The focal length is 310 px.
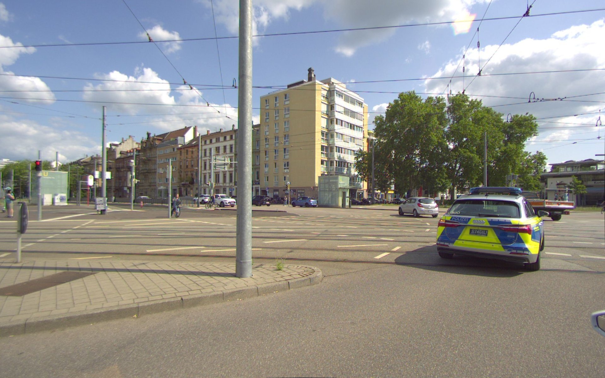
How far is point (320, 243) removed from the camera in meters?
8.92

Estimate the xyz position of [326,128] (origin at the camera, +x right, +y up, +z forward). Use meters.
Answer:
(4.36, 12.10, 62.14)

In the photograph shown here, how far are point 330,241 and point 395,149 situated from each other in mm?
49311

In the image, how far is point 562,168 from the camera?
234 feet

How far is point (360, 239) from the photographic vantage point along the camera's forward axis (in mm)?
9801

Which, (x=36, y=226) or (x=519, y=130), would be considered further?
(x=519, y=130)

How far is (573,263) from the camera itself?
21.0ft

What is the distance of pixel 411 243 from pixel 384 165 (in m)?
48.5

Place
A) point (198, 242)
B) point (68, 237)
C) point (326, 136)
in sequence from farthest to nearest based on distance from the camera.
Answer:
point (326, 136), point (68, 237), point (198, 242)

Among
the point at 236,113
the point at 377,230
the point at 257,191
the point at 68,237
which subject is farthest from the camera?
the point at 257,191

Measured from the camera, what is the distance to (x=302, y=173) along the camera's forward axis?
60.6 m

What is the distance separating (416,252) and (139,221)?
13.5m

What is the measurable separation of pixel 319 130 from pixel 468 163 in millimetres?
26972

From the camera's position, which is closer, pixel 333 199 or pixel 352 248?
pixel 352 248

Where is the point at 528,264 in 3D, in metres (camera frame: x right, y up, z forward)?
(4.11, -1.29, 5.71)

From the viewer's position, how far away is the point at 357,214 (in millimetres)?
22457

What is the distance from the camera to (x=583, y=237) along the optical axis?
10.7 metres

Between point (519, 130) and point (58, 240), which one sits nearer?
point (58, 240)

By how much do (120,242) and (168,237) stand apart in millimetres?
1390

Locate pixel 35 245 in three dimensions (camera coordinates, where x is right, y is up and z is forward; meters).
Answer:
(-7.09, -1.36, 8.16)

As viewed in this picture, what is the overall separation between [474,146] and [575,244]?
49.2 meters

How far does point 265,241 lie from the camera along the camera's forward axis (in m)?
9.08

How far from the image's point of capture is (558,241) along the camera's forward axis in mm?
9771
